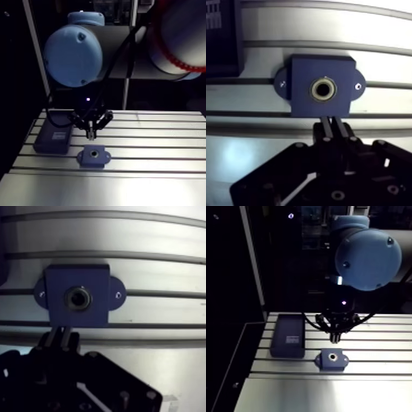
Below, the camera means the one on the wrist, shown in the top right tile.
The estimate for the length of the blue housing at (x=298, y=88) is 11.9 cm.
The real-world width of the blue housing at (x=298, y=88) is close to 7.8 cm.
